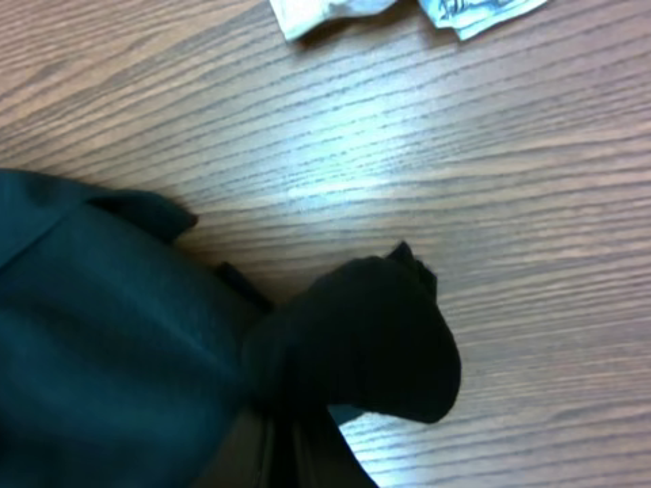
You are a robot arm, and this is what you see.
Input: the depth at the spot at 38,410? Report lengths in centimetres. No need to be exact. Say it as you would aloud.
Output: Twenty-nine centimetres
Input: how far between the spot at 49,129 and the spot at 544,179
Report lengths in centimetres. No need to be exact. Say it as you would aloud.
Output: Thirty-three centimetres
Input: Estimate how far from the lens the spot at 544,179 is. Report lengths in centimetres. No need to be exact. Say it as you would aloud.
Output: Twenty-seven centimetres
Input: What distance separates the spot at 49,129 from the camera? Report lengths in centimetres. No need to be exact. Say it as you would aloud.
Output: Twenty-nine centimetres
